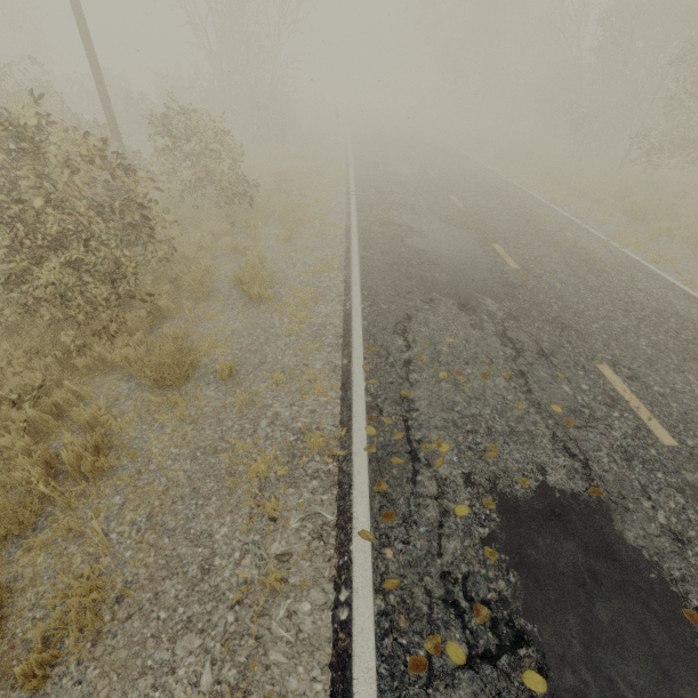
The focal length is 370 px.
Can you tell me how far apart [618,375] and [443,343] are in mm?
2481

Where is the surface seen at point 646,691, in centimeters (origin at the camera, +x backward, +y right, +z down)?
(-258, 205, 237)

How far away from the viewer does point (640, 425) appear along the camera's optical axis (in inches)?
180

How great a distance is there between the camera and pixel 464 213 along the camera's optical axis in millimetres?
11743

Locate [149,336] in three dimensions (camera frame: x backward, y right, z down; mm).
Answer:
(-6082, -3368, -215)

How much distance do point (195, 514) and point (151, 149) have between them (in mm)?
21603

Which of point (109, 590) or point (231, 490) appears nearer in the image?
point (109, 590)

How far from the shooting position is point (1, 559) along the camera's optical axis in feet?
10.8

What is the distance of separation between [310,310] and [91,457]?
13.8 ft

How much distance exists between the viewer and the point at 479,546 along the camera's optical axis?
3356 mm

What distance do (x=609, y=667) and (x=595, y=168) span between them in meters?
24.8

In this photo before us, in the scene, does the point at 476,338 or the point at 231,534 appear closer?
the point at 231,534

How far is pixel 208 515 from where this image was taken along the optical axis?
3688 mm

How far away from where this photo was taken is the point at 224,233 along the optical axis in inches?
398

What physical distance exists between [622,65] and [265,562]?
2456 cm

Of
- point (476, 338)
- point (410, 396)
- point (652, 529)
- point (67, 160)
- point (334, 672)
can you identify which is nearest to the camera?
point (334, 672)

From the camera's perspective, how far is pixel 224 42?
66.5ft

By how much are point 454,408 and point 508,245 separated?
21.5ft

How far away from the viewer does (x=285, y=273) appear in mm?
8293

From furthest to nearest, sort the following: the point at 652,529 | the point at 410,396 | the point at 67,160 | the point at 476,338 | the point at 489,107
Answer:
the point at 489,107, the point at 67,160, the point at 476,338, the point at 410,396, the point at 652,529

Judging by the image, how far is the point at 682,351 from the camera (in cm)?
598

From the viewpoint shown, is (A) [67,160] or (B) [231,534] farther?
(A) [67,160]
